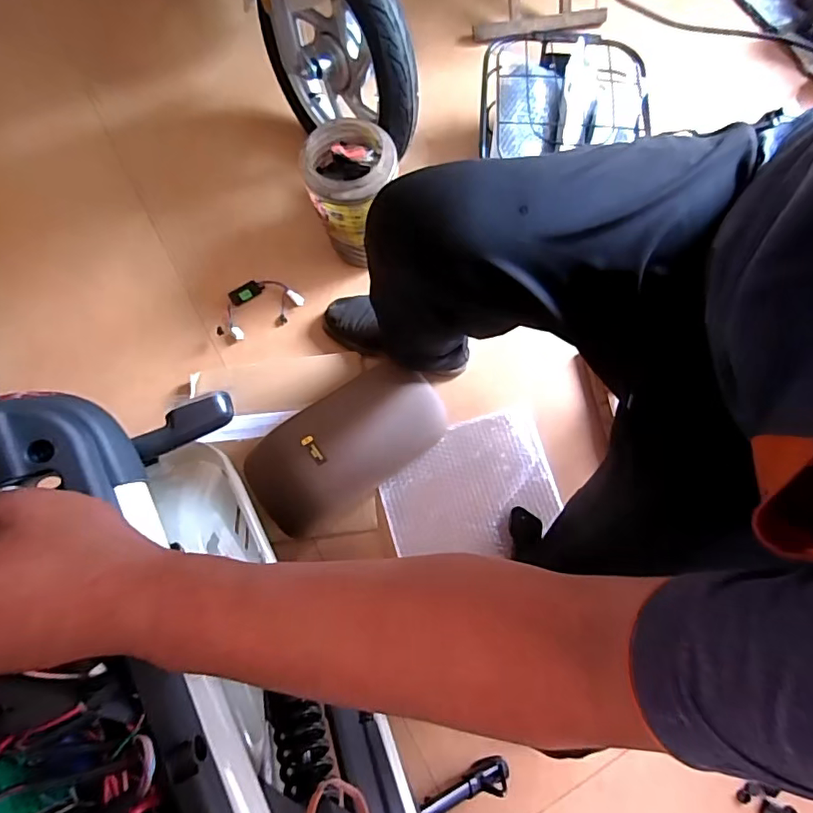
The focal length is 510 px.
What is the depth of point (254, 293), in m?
0.950
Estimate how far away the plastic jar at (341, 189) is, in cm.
91.7
